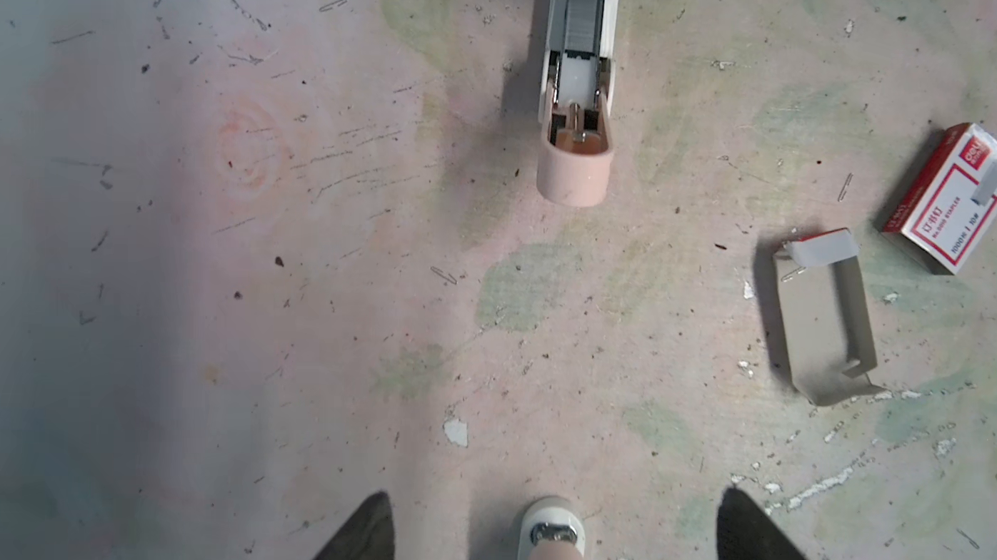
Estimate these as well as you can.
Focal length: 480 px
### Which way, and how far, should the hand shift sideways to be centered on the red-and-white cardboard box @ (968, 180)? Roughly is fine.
Something like 7 in right.

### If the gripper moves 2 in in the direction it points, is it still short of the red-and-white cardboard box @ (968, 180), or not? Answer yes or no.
yes

